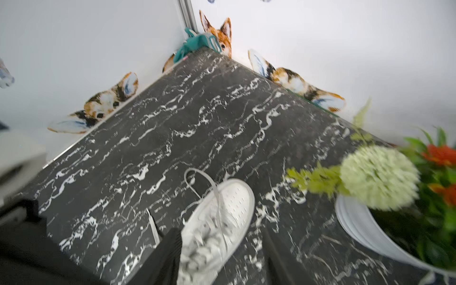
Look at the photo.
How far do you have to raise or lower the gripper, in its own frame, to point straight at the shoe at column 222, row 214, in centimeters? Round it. Down: 12 centimetres.
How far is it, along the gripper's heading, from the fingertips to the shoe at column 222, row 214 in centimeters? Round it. 12 centimetres.
